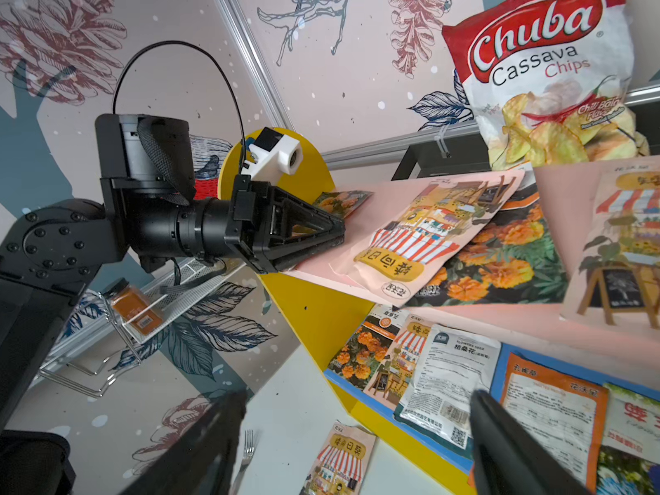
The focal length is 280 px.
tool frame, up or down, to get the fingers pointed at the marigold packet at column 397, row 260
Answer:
In the tool frame, the vertical direction toward the marigold packet at column 397, row 260 is down.
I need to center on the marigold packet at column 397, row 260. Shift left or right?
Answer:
The marigold packet at column 397, row 260 lies to the gripper's right.
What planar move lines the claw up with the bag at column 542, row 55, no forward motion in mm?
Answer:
Depth aside, aligning with the bag at column 542, row 55 needs a move of 204 mm to the right and 124 mm up.
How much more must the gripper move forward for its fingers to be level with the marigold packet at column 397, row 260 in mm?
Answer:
Ignoring sideways offset, the marigold packet at column 397, row 260 is ahead of the fingertips along the gripper's axis by 154 mm.
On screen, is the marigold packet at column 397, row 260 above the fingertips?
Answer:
Yes.
